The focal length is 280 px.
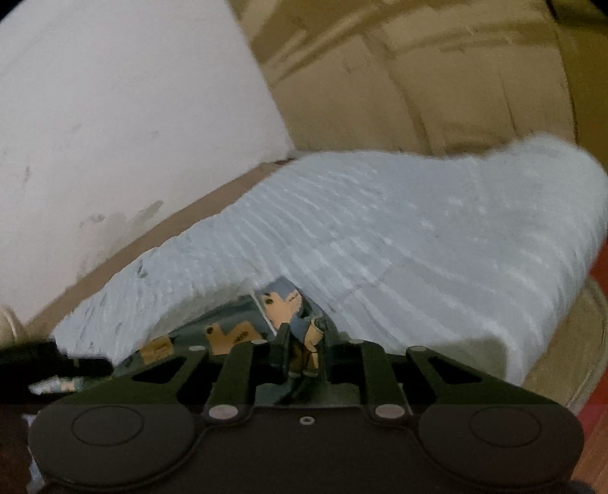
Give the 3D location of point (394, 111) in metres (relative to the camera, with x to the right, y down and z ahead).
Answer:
(0.217, -0.372, 0.616)

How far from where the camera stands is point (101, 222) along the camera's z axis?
1.21 m

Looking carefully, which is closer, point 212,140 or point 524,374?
point 524,374

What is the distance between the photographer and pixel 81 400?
0.05m

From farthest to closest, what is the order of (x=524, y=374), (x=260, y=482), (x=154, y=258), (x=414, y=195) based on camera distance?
(x=154, y=258) → (x=414, y=195) → (x=524, y=374) → (x=260, y=482)

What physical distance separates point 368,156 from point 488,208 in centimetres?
32.9

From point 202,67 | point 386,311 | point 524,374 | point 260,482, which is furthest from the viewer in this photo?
point 202,67

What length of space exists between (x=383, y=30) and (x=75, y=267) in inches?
68.69

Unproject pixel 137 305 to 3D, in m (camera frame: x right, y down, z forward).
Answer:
(-0.270, 0.071, 0.391)

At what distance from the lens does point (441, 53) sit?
381 mm

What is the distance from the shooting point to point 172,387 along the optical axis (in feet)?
0.20

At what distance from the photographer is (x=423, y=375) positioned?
0.230ft

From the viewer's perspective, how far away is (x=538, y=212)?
16.4 cm

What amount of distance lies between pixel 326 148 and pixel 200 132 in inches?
26.00

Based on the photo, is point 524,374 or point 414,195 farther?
point 414,195

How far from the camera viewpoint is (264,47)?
1.01 meters

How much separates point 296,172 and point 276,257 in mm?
297

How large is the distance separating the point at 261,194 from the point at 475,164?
1.349 feet

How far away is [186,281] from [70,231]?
1347mm

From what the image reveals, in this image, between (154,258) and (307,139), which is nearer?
(154,258)

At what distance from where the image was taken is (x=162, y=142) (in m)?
1.20

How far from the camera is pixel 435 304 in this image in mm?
173

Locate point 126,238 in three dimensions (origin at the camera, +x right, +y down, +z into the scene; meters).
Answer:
(-0.957, -0.121, 1.290)
